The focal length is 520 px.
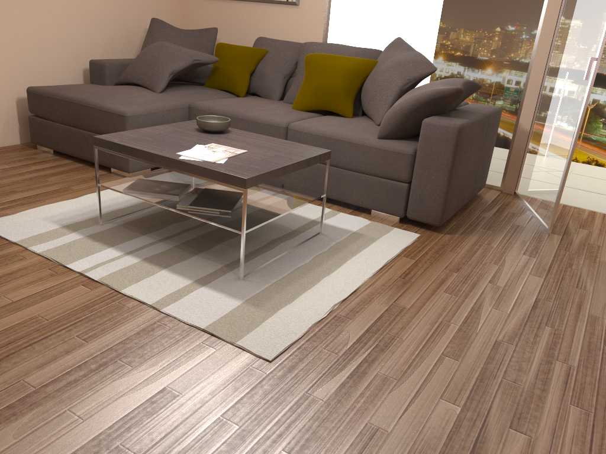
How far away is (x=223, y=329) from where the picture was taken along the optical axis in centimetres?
230

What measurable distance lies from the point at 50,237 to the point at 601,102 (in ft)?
25.7

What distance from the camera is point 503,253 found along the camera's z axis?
3.38 metres

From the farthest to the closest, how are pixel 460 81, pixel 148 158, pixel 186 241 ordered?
1. pixel 460 81
2. pixel 186 241
3. pixel 148 158

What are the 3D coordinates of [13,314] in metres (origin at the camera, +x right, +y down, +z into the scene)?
(-1.26, 0.38, 2.28)

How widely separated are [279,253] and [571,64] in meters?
2.54

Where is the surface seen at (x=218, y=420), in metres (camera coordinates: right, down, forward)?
(-0.29, 0.66, 1.80)

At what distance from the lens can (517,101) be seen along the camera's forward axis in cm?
446

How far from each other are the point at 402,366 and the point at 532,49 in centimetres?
328

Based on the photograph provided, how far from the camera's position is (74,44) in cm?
500

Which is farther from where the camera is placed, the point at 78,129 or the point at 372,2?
the point at 372,2

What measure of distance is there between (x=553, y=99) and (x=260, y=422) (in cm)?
346

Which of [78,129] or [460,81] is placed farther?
[78,129]

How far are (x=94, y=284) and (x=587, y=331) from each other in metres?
2.42

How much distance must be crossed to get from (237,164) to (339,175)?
1.26 metres

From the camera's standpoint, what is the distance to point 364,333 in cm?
238

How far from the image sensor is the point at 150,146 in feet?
9.60

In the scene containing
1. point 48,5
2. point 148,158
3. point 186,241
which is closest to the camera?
point 148,158

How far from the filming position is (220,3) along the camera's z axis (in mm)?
5702

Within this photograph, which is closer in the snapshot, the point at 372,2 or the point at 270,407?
the point at 270,407

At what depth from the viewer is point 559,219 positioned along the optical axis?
162 inches

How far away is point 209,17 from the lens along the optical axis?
583 centimetres

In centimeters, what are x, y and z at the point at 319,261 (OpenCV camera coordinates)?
(9, 20, 302)
